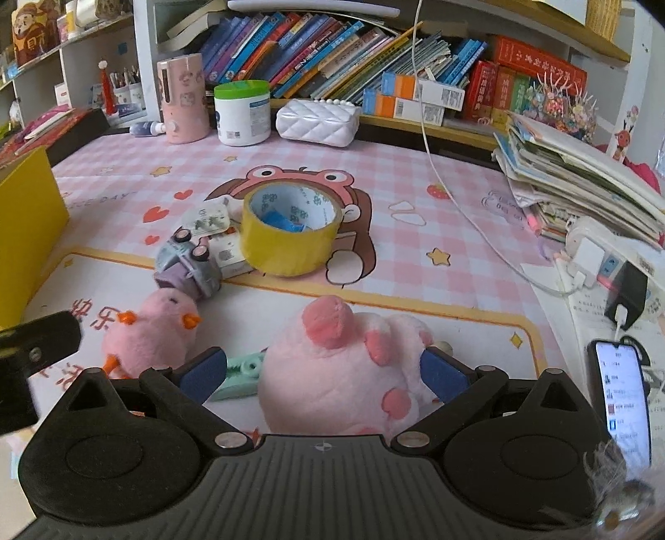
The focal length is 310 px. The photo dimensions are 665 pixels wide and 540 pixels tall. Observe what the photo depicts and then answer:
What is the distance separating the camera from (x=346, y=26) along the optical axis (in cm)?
42.4

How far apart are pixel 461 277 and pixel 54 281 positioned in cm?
42.7

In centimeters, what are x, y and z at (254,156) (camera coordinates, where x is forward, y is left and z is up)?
(43.6, 10.1, 18.1)

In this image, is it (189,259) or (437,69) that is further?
(437,69)

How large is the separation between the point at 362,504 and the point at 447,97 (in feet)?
1.855

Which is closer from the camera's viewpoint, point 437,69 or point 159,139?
point 437,69

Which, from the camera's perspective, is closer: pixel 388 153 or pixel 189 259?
pixel 189 259

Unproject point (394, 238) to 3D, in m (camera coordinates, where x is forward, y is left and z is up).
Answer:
(0.309, -0.074, 0.039)

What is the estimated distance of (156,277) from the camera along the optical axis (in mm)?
214

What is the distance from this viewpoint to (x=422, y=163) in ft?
1.469

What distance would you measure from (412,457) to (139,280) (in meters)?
0.279

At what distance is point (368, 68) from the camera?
47.6cm

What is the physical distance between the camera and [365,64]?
0.464 metres

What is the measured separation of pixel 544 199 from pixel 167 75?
1.943 ft

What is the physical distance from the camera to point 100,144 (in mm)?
534

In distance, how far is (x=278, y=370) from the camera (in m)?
0.139

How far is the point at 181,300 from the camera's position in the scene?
7.76 inches
